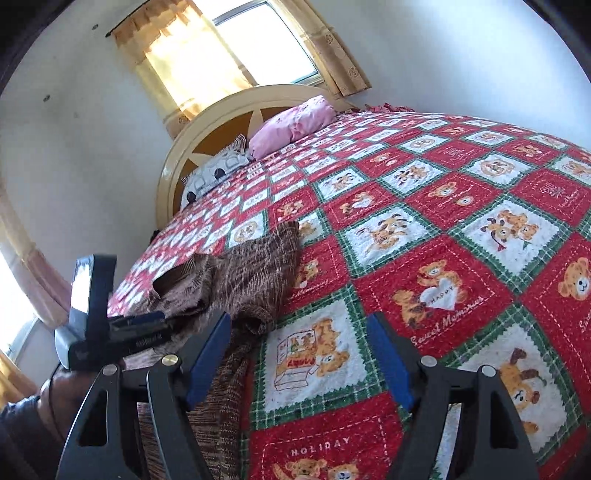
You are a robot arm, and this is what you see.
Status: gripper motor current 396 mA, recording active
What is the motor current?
The gripper motor current is 396 mA.

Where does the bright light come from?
Bright daylight comes in through the windows on the left and at the top.

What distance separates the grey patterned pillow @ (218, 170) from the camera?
53.5 inches

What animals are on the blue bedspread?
The bedspread is mainly red, not blue, and it shows teddy bears.

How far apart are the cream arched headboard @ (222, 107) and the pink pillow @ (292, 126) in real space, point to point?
26.8 inches

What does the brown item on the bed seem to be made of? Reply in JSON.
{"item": "brown item on the bed", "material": "fabric"}

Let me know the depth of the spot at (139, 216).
70.2 inches

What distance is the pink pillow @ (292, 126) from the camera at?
45.2 inches

